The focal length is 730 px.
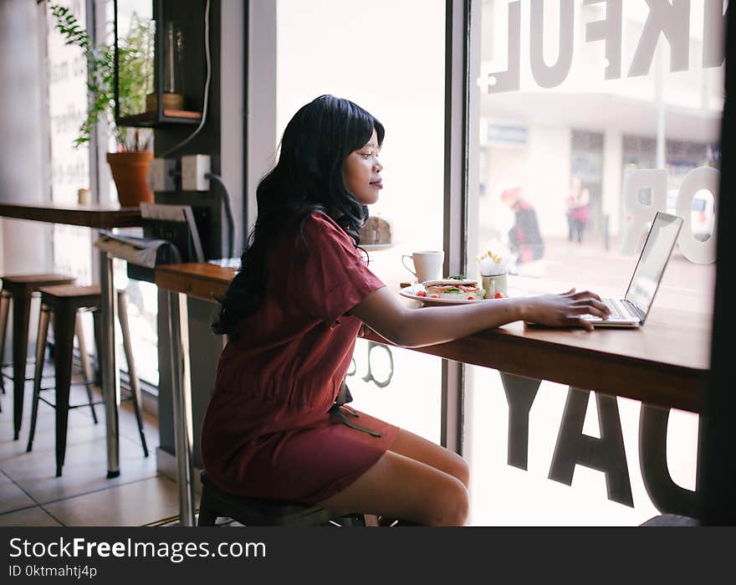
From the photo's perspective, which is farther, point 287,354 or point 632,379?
point 287,354

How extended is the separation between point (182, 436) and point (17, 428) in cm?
164

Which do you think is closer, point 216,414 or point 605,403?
point 216,414

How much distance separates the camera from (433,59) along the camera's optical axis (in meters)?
2.18

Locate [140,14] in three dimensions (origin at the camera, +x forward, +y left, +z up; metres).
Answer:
(3.01, 0.93, 1.14)

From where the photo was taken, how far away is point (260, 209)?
1511 mm

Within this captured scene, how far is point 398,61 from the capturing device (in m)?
2.31

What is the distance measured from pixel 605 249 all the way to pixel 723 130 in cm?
133

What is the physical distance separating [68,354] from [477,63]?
198cm

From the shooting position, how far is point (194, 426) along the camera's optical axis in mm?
2859

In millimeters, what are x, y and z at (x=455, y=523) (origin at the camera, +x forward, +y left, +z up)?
(1388, -165, -437)

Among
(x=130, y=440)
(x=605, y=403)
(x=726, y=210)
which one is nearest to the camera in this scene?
(x=726, y=210)

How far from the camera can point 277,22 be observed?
275cm

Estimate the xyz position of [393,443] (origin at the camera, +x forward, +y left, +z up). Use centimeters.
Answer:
(156, -5, -32)

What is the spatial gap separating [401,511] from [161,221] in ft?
5.67

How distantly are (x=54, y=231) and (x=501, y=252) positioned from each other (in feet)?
12.8

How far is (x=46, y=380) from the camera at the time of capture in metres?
4.43

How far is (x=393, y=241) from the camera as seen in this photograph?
2.13m

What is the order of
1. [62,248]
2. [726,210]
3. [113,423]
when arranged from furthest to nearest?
[62,248], [113,423], [726,210]

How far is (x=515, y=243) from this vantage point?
6.70 ft

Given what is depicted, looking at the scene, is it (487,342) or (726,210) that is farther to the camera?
(487,342)

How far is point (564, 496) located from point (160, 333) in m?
1.72

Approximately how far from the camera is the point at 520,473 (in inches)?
83.6
